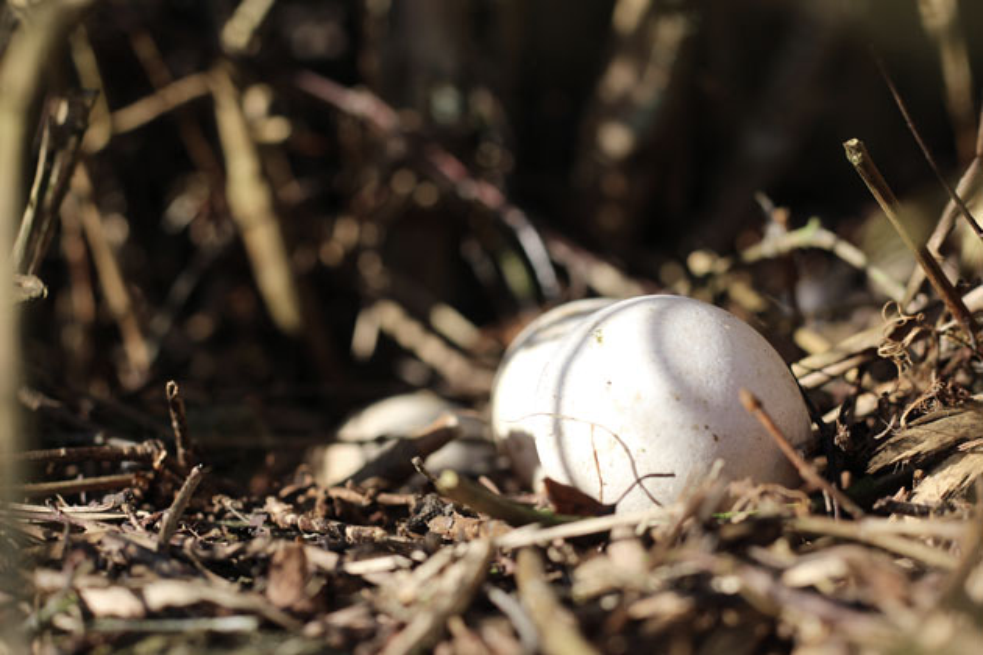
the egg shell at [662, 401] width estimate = 3.9 centimetres
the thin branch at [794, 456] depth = 23.7 centimetres
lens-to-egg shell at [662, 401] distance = 26.0 centimetres
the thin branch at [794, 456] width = 0.2 centimetres
